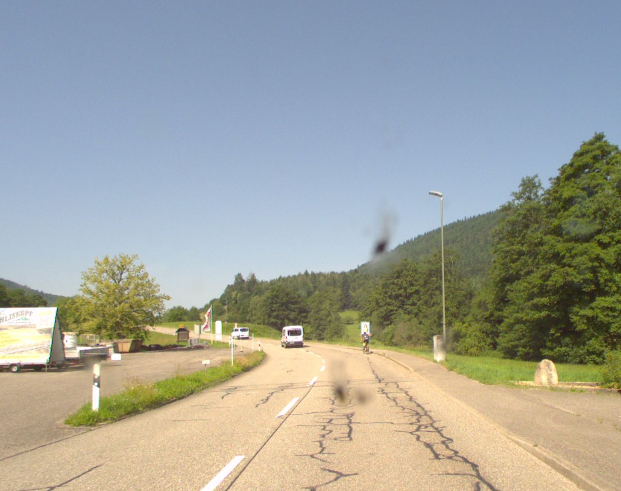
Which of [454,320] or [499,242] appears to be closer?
[499,242]

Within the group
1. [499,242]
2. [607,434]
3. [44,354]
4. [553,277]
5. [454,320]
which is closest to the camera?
[607,434]

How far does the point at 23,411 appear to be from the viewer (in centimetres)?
1054

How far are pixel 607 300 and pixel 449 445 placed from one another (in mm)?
38389

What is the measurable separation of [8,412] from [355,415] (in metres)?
7.81

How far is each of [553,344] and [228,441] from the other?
42.2 metres

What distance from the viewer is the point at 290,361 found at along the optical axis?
27753mm

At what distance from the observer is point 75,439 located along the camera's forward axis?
785 centimetres

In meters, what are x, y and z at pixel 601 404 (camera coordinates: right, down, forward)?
(5.96, 3.12, 8.43)

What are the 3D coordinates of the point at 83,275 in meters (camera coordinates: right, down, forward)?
(-23.81, 3.49, 51.63)

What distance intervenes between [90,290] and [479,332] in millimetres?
46690

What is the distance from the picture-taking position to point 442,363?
18.2 metres

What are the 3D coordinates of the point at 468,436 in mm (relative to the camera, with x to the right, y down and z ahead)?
(2254, 2646, 5981)

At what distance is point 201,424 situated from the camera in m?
8.27

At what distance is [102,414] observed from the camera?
31.5 ft

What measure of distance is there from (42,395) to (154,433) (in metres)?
6.84

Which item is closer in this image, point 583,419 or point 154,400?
point 583,419

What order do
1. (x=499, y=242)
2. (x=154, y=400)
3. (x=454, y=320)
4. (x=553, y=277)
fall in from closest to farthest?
1. (x=154, y=400)
2. (x=553, y=277)
3. (x=499, y=242)
4. (x=454, y=320)

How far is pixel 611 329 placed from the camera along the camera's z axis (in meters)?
36.6

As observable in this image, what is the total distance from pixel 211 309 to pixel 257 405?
182ft

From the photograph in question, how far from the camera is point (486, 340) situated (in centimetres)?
6029

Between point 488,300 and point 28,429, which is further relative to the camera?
point 488,300

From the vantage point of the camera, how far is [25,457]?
6571 millimetres
